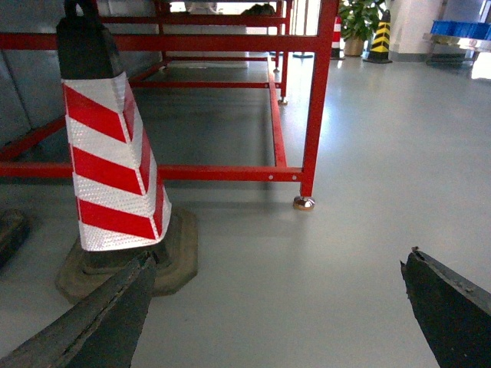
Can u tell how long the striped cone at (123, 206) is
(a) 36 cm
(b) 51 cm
(b)
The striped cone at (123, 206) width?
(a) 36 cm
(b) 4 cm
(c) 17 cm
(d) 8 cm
(c)
